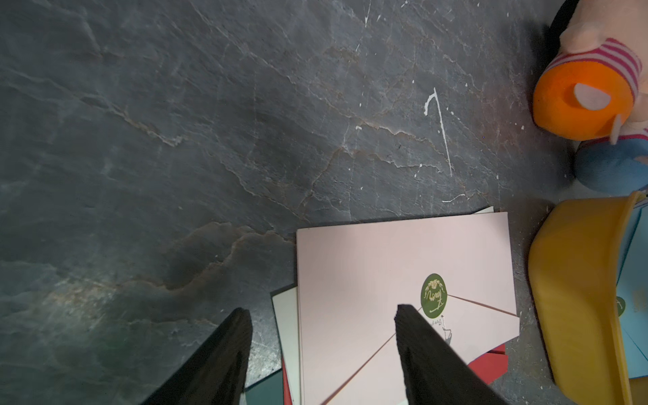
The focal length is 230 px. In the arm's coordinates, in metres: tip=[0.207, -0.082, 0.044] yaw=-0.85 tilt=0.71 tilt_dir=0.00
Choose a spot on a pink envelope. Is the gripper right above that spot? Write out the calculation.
Pink envelope: at (385, 267)
Going straight down, the gripper lands at: (291, 293)
Gap right in the image ≈ 0.069 m
Gap up in the image ≈ 0.004 m
Image right, in the arm's axes = (cos(yaw), sin(yaw)) = (cos(-0.85), sin(-0.85)) = (0.660, -0.751)
Image up, in the arm's axes = (-sin(yaw), cos(yaw)) = (0.751, 0.660)
Move = gap right × image right + gap up × image up = 0.069 × (0.660, -0.751) + 0.004 × (0.751, 0.660) = (0.049, -0.049) m
Goal = tip + move = (0.207, -0.082) + (0.049, -0.049) = (0.256, -0.131) m
Distance to move = √(0.049² + (-0.049)²) = 0.069 m
Lined up (within 0.02 m)? 0.069 ≥ 0.02, so no
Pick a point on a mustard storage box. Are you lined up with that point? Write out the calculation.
Mustard storage box: at (574, 287)
Going straight down, the gripper lands at: (291, 293)
Gap right in the image ≈ 0.268 m
Gap up in the image ≈ -0.029 m, after correcting for the viewing angle (in raw pixels, the point is above the landing spot)
Image right, in the arm's axes = (cos(yaw), sin(yaw)) = (cos(-0.85), sin(-0.85)) = (0.660, -0.751)
Image up, in the arm's axes = (-sin(yaw), cos(yaw)) = (0.751, 0.660)
Move = gap right × image right + gap up × image up = 0.268 × (0.660, -0.751) + (-0.029) × (0.751, 0.660) = (0.155, -0.220) m
Goal = tip + move = (0.207, -0.082) + (0.155, -0.220) = (0.362, -0.302) m
Distance to move = √(0.155² + (-0.220)²) = 0.269 m
Lined up (within 0.02 m)? 0.269 ≥ 0.02, so no
